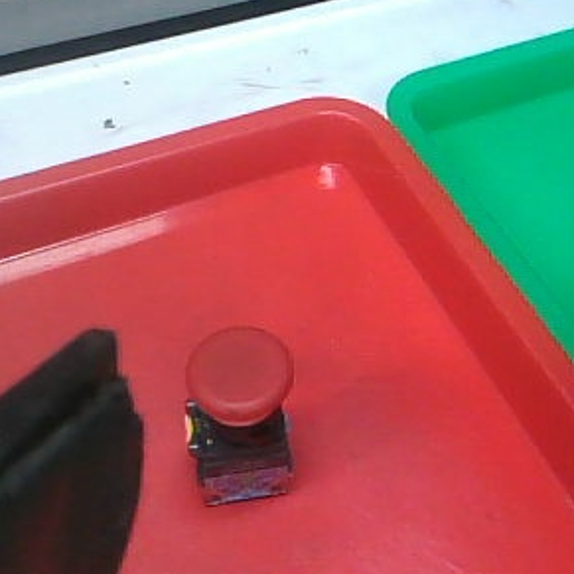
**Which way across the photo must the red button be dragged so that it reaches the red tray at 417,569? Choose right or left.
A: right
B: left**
A

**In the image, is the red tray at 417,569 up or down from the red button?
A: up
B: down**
B

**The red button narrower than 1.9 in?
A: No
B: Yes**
B

